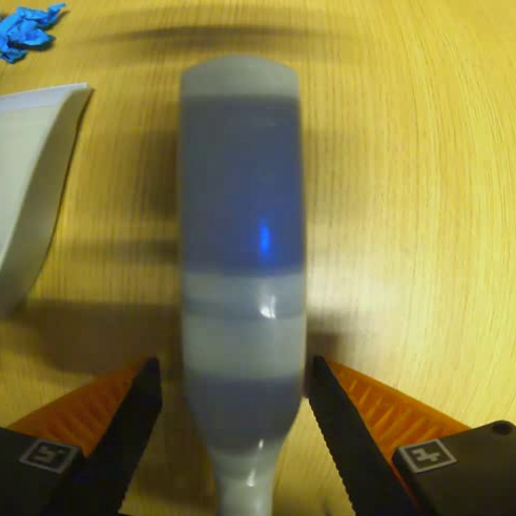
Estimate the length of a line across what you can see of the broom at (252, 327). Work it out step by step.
True size ≈ 4.2 cm
Edges: (181, 329), (305, 327)
Size in pixels = √((305 - 181)² + (329 - 327)²) = 124 px
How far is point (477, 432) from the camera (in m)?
0.061
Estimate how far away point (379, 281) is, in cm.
13.2
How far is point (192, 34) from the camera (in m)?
0.136
